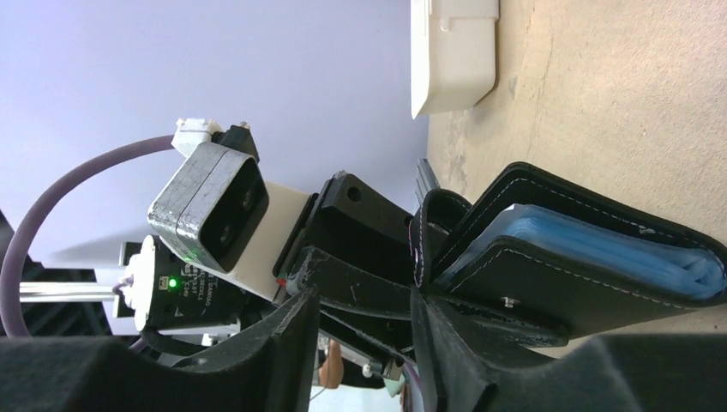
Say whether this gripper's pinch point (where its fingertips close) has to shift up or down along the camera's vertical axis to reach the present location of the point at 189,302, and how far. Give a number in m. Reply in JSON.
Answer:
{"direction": "down", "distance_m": 0.025}

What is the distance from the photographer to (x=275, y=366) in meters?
0.09

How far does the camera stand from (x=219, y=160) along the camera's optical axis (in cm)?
14.8

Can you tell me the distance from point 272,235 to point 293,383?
0.09 metres

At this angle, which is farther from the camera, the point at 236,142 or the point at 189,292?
the point at 189,292

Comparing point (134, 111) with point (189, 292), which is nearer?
point (189, 292)

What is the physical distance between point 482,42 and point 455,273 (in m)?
0.24

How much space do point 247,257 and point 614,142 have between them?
0.18m

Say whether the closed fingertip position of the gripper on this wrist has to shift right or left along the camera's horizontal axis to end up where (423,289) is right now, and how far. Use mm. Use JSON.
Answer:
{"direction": "right", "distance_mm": 24}

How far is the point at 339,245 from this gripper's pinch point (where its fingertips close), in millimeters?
41

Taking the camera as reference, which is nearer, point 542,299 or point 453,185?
point 542,299

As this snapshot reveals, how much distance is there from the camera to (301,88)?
0.65 m

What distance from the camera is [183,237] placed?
0.14m

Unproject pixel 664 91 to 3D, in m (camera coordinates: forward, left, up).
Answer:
(0.144, -0.115, 0.047)

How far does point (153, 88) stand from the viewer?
648 mm

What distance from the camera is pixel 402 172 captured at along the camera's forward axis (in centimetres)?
73.0

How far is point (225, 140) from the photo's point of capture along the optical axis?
0.520 ft

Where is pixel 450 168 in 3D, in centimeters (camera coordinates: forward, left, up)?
(49.7, -10.7, 5.7)

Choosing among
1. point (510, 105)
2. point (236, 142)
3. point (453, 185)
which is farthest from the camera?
point (453, 185)

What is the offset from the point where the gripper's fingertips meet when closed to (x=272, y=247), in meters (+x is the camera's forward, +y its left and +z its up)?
(0.032, 0.046, 0.009)

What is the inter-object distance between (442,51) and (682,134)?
208mm

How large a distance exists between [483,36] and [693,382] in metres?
0.33

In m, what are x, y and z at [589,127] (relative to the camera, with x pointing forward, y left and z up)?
(0.192, -0.114, 0.044)

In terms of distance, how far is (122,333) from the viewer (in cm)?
110.3

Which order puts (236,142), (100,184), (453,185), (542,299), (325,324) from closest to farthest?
(542,299) < (236,142) < (325,324) < (453,185) < (100,184)

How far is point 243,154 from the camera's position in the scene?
0.15 metres

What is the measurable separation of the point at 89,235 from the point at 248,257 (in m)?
0.90
